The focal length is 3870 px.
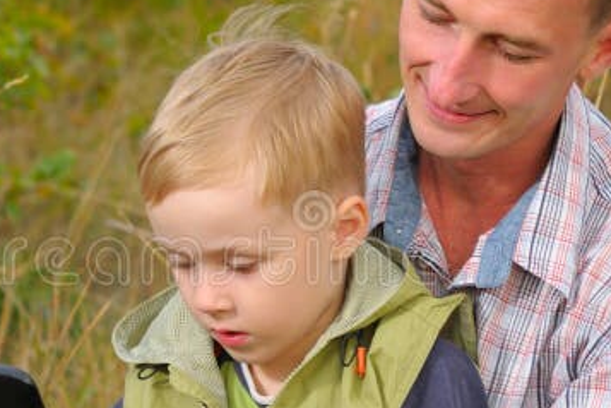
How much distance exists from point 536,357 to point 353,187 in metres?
0.40

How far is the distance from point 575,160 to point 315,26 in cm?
570

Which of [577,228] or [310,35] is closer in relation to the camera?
[577,228]

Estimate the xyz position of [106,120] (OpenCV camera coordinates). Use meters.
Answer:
(-0.65, -0.27, 12.75)

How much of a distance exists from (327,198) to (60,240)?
4.82 m

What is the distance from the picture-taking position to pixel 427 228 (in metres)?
6.30

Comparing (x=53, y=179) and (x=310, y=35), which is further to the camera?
(x=310, y=35)

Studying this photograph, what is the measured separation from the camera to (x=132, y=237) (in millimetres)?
10554

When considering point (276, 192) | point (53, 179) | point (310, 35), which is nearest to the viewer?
point (276, 192)

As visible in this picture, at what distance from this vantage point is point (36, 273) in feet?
32.9

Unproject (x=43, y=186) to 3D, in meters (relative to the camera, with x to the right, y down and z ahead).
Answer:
(-0.67, -0.05, 9.96)

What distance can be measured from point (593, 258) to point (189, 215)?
0.76 metres

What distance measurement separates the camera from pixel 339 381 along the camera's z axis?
5630 millimetres

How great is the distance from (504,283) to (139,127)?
5.24 meters

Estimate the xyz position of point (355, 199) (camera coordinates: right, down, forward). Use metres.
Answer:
(0.07, -0.01, 5.68)

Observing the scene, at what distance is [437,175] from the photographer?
6411 millimetres

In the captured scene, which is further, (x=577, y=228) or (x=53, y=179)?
(x=53, y=179)

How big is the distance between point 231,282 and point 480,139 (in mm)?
688

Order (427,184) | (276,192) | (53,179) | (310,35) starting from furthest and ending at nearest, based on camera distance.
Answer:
(310,35) > (53,179) > (427,184) > (276,192)

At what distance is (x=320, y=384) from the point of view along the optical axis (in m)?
5.64

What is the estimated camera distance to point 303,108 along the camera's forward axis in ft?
18.3

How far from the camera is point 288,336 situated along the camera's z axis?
18.4ft

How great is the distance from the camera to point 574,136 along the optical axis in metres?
6.10
